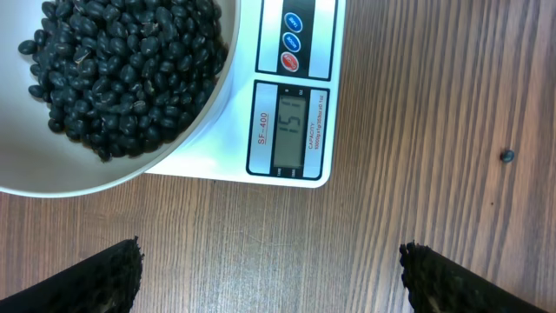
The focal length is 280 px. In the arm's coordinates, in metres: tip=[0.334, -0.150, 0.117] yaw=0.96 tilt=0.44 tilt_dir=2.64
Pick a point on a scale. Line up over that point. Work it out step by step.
Scale: at (265, 144)
Going straight down, the gripper lands at: (286, 198)
Error right in the image ≈ -0.015 m
Error up in the image ≈ 0.041 m
Image right, in the arm's axes = (cos(yaw), sin(yaw)) = (cos(0.96), sin(0.96)) = (0.574, 0.819)
Image up, in the arm's axes = (-sin(yaw), cos(yaw)) = (-0.819, 0.574)
Move = error right × image right + error up × image up = -0.015 × (0.574, 0.819) + 0.041 × (-0.819, 0.574) = (-0.042, 0.011) m
Goal = tip + move = (0.334, -0.150) + (-0.042, 0.011) = (0.292, -0.139) m
Length of the move = √((-0.042)² + 0.011²) = 0.043 m
Already lined up (within 0.02 m)? 0.043 ≥ 0.02, so no
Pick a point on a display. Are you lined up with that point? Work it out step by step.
Display: at (288, 144)
Going straight down, the gripper lands at: (286, 198)
Error right in the image ≈ 0.002 m
Error up in the image ≈ 0.041 m
Image right, in the arm's axes = (cos(yaw), sin(yaw)) = (cos(0.96), sin(0.96)) = (0.574, 0.819)
Image up, in the arm's axes = (-sin(yaw), cos(yaw)) = (-0.819, 0.574)
Move = error right × image right + error up × image up = 0.002 × (0.574, 0.819) + 0.041 × (-0.819, 0.574) = (-0.032, 0.025) m
Goal = tip + move = (0.334, -0.150) + (-0.032, 0.025) = (0.302, -0.125) m
Length of the move = √((-0.032)² + 0.025²) = 0.041 m
Lined up (within 0.02 m)? 0.041 ≥ 0.02, so no
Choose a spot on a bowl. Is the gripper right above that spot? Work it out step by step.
Bowl: at (50, 169)
Going straight down, the gripper lands at: (286, 198)
Error right in the image ≈ -0.124 m
Error up in the image ≈ 0.025 m
Image right, in the arm's axes = (cos(yaw), sin(yaw)) = (cos(0.96), sin(0.96)) = (0.574, 0.819)
Image up, in the arm's axes = (-sin(yaw), cos(yaw)) = (-0.819, 0.574)
Move = error right × image right + error up × image up = -0.124 × (0.574, 0.819) + 0.025 × (-0.819, 0.574) = (-0.092, -0.087) m
Goal = tip + move = (0.334, -0.150) + (-0.092, -0.087) = (0.242, -0.237) m
Length of the move = √((-0.092)² + (-0.087)²) = 0.127 m
Lined up (within 0.02 m)? 0.127 ≥ 0.02, so no
